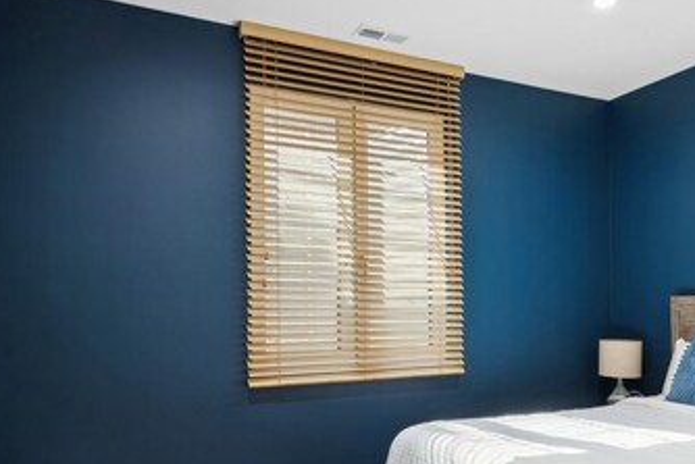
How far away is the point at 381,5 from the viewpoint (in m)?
3.25

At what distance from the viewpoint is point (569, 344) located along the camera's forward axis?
4204 mm

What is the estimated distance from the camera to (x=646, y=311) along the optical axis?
13.3 feet

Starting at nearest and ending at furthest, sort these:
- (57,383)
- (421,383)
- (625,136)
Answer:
(57,383), (421,383), (625,136)

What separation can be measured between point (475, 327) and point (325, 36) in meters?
2.01

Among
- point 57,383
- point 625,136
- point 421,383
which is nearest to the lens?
point 57,383

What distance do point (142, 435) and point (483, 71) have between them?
9.96 ft

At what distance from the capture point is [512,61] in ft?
12.9

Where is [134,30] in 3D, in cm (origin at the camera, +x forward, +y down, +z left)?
(334, -101, 106)

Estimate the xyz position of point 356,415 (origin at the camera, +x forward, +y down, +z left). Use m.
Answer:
(3.53, 1.09, -0.06)

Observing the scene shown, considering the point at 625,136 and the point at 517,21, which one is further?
the point at 625,136

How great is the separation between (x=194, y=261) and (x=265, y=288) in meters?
0.39

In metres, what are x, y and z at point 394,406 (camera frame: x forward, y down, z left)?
(3.63, 1.08, -0.29)

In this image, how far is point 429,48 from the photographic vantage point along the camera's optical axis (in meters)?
3.77

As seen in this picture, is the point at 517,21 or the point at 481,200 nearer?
the point at 517,21

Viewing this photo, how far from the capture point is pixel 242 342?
11.0 ft

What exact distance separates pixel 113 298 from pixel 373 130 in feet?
5.72

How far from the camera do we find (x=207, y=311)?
3293 millimetres

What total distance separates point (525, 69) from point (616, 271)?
5.32 feet

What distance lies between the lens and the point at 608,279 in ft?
14.5

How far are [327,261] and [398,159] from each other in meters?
0.80

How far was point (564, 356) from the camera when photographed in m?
4.18

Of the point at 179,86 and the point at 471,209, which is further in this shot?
the point at 471,209
